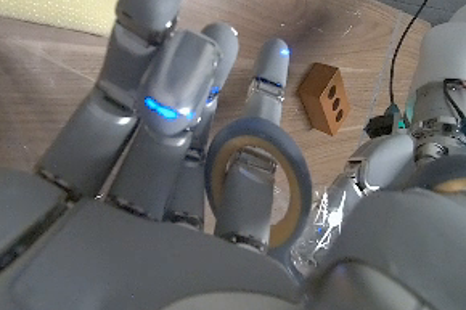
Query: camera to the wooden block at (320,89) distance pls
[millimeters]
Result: 515 mm
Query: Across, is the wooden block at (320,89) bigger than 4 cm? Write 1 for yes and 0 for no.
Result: 1
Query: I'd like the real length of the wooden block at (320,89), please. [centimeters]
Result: 11.3 cm
